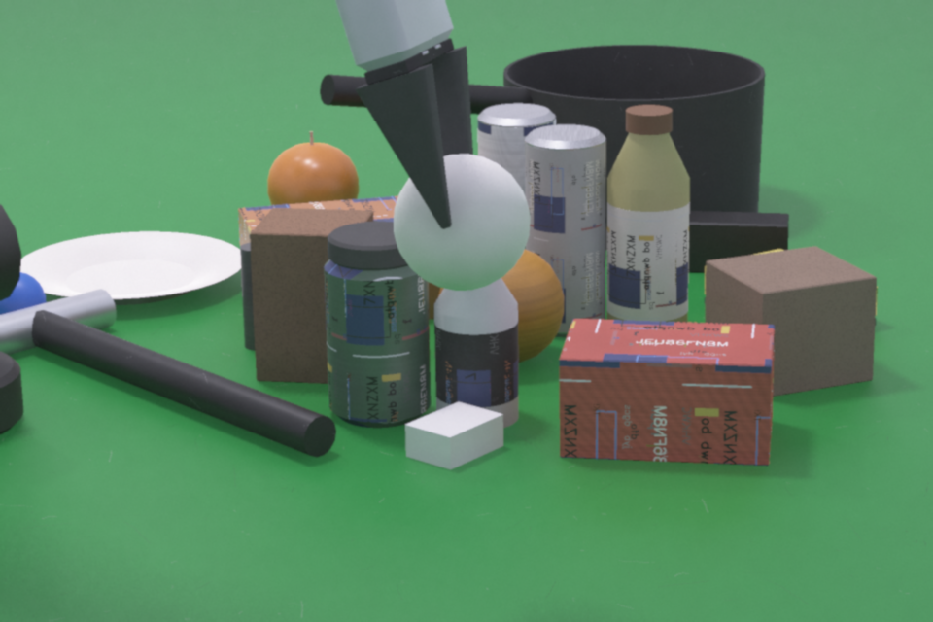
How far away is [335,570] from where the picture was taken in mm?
1236

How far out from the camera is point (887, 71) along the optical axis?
92.41 inches

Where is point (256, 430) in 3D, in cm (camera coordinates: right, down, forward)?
(-12.4, 7.0, 140.9)

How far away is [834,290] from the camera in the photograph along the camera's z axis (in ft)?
4.82

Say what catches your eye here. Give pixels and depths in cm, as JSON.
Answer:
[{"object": "can", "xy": [570, 214], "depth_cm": 155.8}, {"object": "box", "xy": [667, 392], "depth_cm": 136.0}]

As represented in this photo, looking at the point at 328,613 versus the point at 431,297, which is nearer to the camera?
the point at 328,613

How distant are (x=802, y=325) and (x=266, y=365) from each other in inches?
13.22

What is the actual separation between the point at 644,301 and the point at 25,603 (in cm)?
51.8

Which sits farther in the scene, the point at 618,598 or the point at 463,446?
the point at 463,446

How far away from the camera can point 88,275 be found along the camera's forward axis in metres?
1.73

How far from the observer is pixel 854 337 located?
4.868 feet

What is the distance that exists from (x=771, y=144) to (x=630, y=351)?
0.74 meters

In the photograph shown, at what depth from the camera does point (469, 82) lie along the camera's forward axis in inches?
91.75

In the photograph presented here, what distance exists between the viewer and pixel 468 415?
1.40 meters

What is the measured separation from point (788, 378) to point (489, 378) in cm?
19.4

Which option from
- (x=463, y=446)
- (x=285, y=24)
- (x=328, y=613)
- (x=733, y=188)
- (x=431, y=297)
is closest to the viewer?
(x=328, y=613)

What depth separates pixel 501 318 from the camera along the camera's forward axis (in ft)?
4.62

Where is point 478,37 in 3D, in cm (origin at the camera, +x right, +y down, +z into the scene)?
(1.3, -29.0, 253.6)
